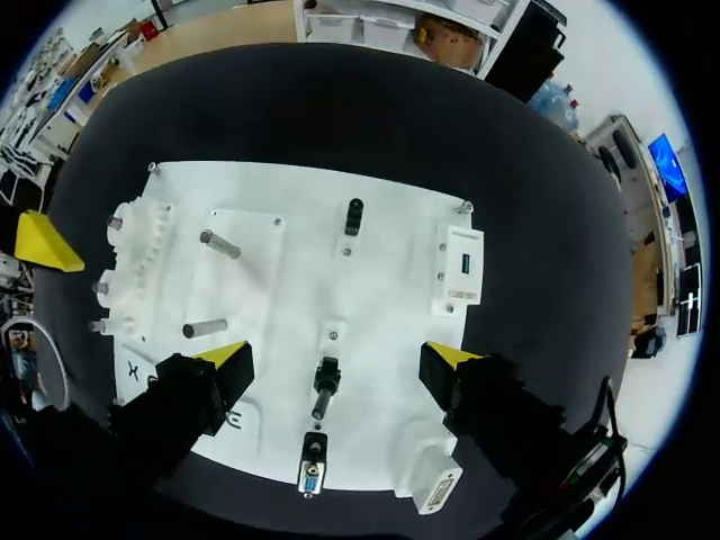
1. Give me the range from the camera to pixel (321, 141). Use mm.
176
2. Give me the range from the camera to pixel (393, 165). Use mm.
175
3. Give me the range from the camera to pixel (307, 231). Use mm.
159
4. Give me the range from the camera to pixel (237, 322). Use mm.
144
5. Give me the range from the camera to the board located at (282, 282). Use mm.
152
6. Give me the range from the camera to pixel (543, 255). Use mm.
170
